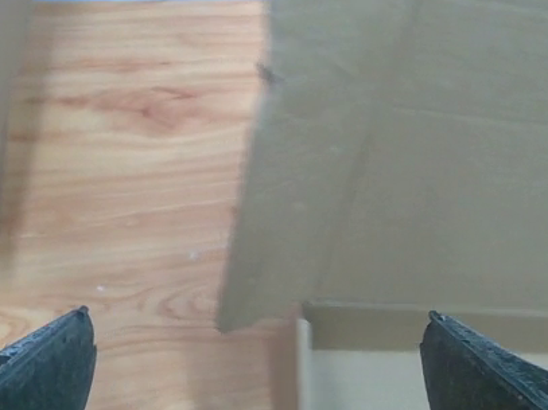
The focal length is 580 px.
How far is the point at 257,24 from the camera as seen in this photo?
57.3 centimetres

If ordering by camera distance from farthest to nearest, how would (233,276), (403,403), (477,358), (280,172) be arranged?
1. (403,403)
2. (233,276)
3. (280,172)
4. (477,358)

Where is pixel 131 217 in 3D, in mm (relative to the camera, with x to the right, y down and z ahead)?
(-98, 9, 398)

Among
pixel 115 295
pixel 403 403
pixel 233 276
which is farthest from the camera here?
pixel 115 295

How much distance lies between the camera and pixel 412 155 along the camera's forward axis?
0.696 feet

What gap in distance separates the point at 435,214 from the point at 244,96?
298mm

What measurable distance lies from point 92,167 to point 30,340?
322 millimetres

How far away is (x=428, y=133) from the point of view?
0.21 meters

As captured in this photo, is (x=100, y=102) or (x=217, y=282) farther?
(x=100, y=102)

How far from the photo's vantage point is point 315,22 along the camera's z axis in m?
0.15

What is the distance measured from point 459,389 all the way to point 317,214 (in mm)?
99

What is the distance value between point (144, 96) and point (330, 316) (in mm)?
278

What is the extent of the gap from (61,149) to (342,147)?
0.964 feet

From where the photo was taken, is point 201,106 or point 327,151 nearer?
point 327,151

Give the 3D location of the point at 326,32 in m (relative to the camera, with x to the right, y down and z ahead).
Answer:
(0.014, -0.045, 0.158)

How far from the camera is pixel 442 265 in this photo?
0.851 feet

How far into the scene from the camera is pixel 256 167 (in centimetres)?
17.1

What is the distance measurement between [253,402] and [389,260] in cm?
13.5

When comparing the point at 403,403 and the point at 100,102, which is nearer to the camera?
the point at 403,403

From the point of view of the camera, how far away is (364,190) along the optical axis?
0.22m

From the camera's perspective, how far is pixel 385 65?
18.0cm

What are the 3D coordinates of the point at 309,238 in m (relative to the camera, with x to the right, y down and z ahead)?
(0.013, 0.013, 0.218)

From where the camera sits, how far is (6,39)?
355 mm
